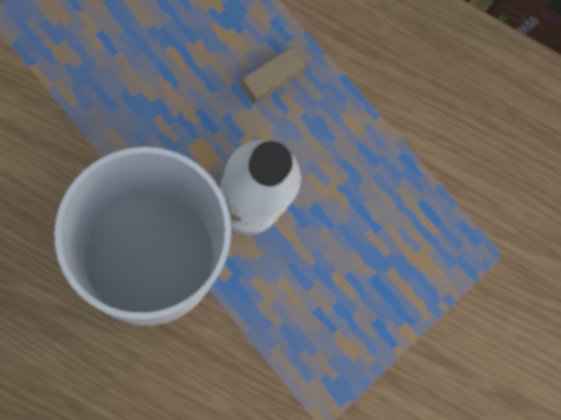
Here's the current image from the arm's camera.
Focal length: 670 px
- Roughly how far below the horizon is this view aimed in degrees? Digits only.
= 76
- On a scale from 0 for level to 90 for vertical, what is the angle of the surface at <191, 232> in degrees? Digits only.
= 0
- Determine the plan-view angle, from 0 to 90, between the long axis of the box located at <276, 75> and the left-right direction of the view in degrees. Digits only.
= 37
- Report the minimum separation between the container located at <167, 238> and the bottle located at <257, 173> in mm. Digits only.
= 12
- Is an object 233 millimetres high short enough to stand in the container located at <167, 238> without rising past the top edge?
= nope
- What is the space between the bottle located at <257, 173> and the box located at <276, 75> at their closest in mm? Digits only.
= 64
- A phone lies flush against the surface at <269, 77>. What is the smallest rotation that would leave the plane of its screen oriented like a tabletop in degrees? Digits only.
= 1
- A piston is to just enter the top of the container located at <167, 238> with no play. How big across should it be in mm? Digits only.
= 107
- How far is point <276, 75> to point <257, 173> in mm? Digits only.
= 177
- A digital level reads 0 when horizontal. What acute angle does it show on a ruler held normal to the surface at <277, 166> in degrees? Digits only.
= 90
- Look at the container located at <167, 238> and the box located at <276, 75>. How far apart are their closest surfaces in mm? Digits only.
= 111
